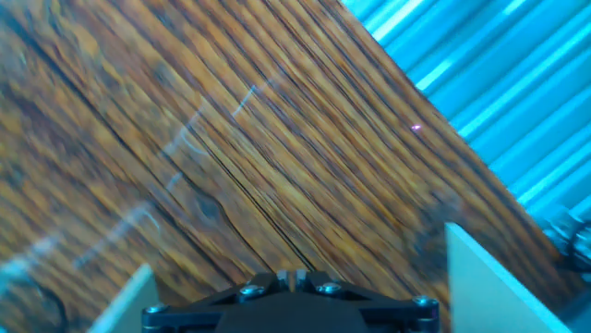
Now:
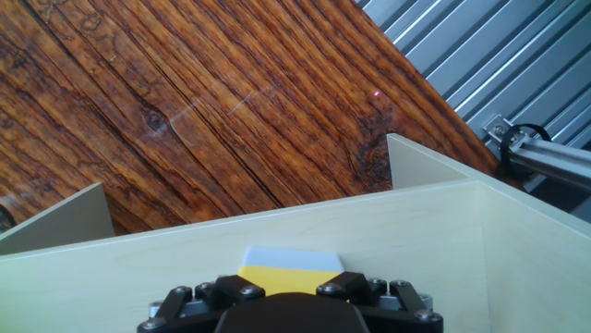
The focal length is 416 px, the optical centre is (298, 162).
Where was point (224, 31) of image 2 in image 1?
[285, 122]
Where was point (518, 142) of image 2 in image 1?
[584, 241]
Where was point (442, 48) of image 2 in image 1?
[510, 140]
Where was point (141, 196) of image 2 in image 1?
[191, 280]
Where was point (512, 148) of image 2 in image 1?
[577, 246]
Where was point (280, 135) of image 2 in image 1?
[336, 223]
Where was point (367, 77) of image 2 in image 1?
[431, 168]
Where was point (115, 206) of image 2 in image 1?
[167, 291]
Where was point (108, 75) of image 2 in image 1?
[164, 165]
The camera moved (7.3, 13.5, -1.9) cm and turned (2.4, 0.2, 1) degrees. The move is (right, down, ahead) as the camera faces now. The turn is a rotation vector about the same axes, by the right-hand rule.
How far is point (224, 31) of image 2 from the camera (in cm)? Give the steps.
In image 1: (285, 122)
Lens distortion: small
Without the rotation = (285, 122) rotated by (-2.4, -0.2, -1) degrees = (283, 140)
Shift in y = 140 − 31 = 109 px
Pixels from centre = 140 − 162 = -22 px
Depth = (focal length × move down − pixels from centre × move ahead) / shift = (416 × 13.5 − (-22) × (-1.9)) / 109 = (5616 − 41.8) / 109 = 5574.2 / 109 = 51.1 cm
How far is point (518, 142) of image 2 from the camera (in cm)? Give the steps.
In image 1: (584, 241)
Lens distortion: small
Without the rotation = (584, 241) rotated by (-2.4, -0.2, -1) degrees = (586, 254)
Shift in y = 254 − 142 = 112 px
Pixels from centre = 254 − 162 = 92 px
Depth = (focal length × move down − pixels from centre × move ahead) / shift = (416 × 13.5 − 92 × (-1.9)) / 112 = (5616 − (-174.8)) / 112 = 5790.8 / 112 = 51.7 cm
